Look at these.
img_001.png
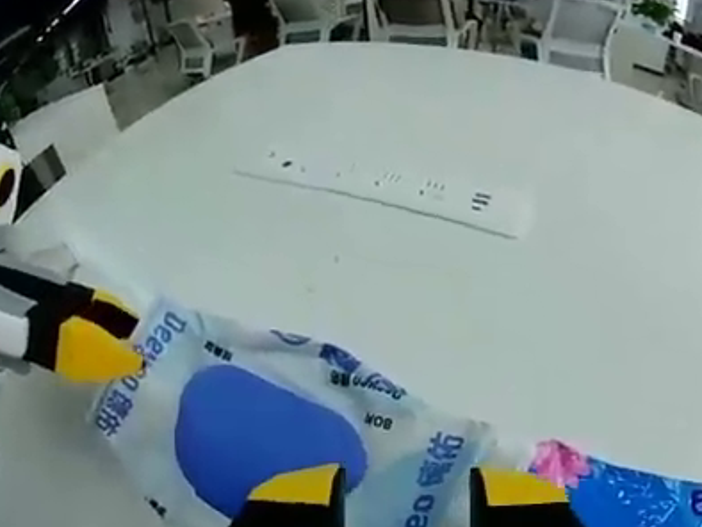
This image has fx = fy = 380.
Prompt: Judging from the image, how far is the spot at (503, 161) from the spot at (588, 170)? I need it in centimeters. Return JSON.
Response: {"result_cm": 9.4}

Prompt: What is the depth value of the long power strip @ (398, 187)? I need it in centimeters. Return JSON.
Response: {"result_cm": 32.3}

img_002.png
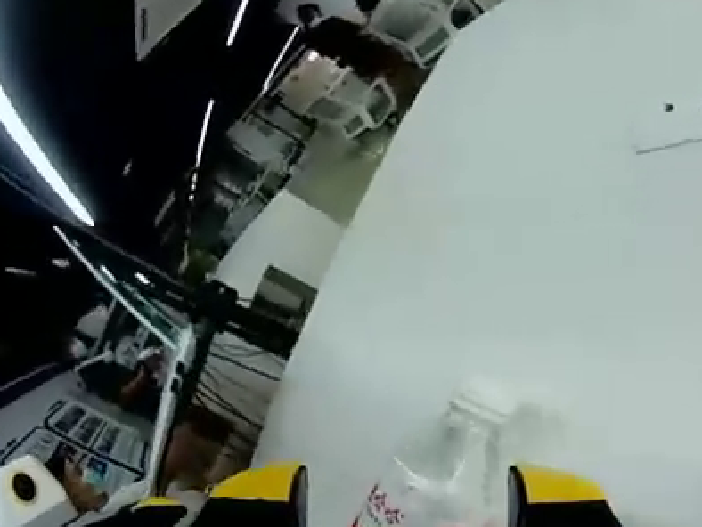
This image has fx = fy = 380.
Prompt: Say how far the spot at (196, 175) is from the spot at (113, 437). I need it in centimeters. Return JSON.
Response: {"result_cm": 362.2}

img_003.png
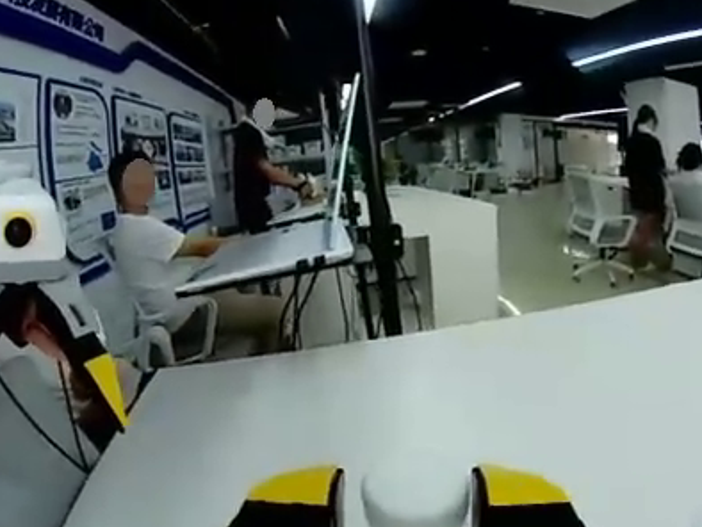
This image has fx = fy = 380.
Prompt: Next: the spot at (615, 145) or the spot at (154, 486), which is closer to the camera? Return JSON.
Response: {"result": "spot at (154, 486)"}

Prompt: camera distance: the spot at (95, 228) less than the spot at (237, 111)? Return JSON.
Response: {"result": true}

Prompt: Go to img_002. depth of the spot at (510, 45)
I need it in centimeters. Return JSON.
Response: {"result_cm": 45.0}

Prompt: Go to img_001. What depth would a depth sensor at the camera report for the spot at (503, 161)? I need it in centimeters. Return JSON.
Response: {"result_cm": 34.1}

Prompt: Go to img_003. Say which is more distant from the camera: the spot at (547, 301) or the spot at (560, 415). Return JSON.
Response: {"result": "spot at (547, 301)"}

